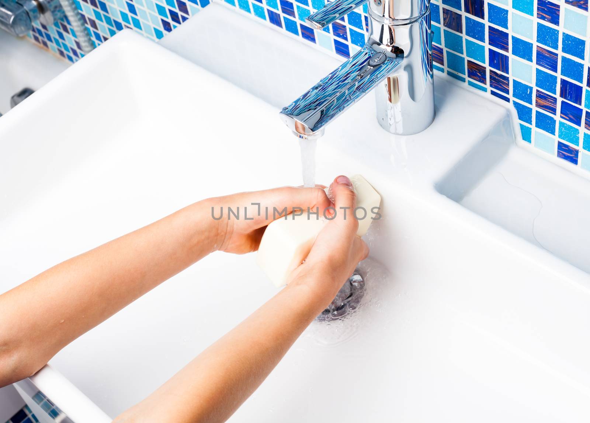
lens-to-faucet spout distance = 0.798 meters
the drain cover depth = 0.896 meters
depth reading for the bar of soap at x=304, y=233 = 0.844 meters
pixel x=100, y=262 depth (from camera) = 0.828 meters
pixel x=253, y=177 camera range = 0.996 meters
pixel x=253, y=177 / pixel x=157, y=122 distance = 0.143 meters
camera range to pixel x=113, y=79 = 1.039 meters
